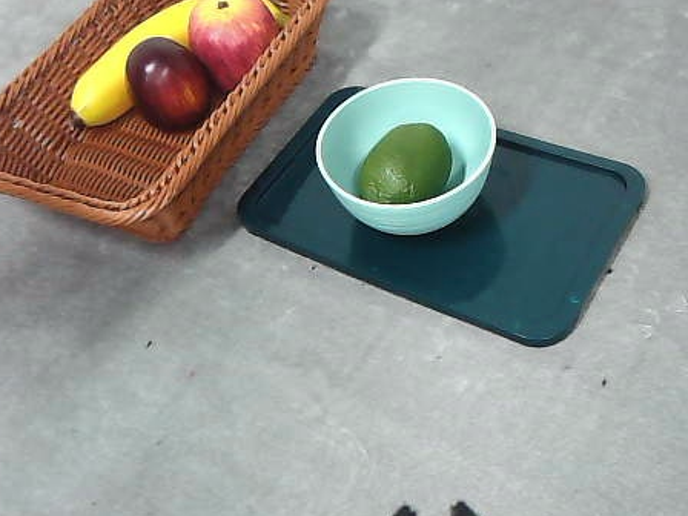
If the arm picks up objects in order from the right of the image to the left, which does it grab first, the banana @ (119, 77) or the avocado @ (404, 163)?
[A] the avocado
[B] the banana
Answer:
A
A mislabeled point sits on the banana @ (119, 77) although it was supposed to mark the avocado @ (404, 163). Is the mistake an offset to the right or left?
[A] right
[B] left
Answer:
B
